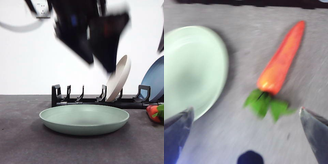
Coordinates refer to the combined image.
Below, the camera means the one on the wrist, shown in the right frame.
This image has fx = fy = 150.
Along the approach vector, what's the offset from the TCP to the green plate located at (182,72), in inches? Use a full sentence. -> Counting only the direction the gripper points, the green plate located at (182,72) is ahead of the jaw tips by 8.2in.
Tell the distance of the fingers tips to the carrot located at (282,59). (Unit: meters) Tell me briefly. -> The carrot located at (282,59) lies roughly 0.145m from the fingertips.
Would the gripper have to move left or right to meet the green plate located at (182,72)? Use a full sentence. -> The green plate located at (182,72) lies to the gripper's left.
